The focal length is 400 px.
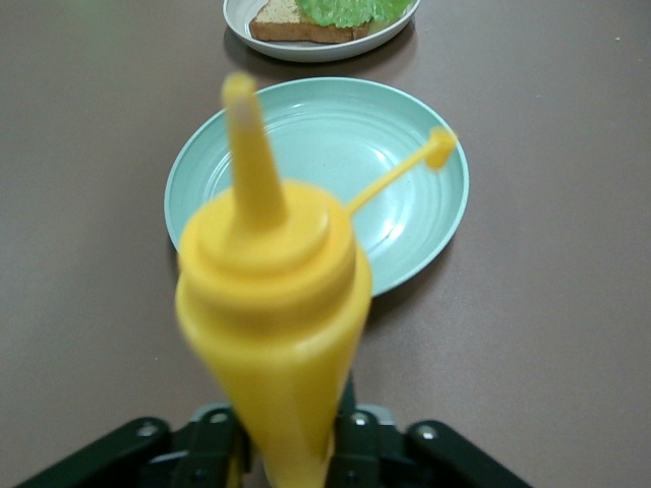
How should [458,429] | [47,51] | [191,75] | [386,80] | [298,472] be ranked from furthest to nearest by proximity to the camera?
[47,51] → [191,75] → [386,80] → [458,429] → [298,472]

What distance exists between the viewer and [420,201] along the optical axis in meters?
0.261

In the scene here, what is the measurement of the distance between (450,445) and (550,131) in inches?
10.83

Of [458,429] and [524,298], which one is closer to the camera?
[458,429]

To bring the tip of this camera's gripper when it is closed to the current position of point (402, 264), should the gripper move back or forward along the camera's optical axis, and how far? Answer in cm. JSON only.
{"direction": "forward", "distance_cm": 6.6}

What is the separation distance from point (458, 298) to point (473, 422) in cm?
6.8

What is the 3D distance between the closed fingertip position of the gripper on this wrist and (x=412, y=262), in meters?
0.098

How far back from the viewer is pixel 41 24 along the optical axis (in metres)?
0.454

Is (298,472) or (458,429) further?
(458,429)

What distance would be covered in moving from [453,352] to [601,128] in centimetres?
21.6

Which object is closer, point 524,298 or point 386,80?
point 524,298

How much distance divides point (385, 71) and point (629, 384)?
29.3 cm

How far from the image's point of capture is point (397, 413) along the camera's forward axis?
200 mm

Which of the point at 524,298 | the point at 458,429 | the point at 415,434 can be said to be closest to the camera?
the point at 415,434

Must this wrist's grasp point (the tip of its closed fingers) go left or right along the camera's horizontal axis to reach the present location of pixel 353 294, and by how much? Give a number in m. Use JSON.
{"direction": "right", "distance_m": 0.017}

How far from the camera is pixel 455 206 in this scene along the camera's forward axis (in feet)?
0.783

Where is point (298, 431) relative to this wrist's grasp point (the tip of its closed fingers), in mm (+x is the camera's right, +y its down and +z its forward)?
(2, -5, -48)

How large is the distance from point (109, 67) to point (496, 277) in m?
0.412

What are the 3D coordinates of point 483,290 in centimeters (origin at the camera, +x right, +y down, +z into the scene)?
(9.2, 2.6, 23.2)

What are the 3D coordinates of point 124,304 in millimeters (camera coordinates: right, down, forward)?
(-129, 37, 248)

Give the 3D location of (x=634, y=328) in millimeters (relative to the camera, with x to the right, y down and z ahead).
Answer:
(167, 45, 212)

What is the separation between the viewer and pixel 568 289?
22.8 cm

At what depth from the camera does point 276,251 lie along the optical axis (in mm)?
86

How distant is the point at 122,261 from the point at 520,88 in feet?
1.103

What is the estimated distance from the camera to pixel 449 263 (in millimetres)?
243

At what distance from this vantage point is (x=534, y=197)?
26.5 cm

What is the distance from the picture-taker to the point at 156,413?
21.0 centimetres
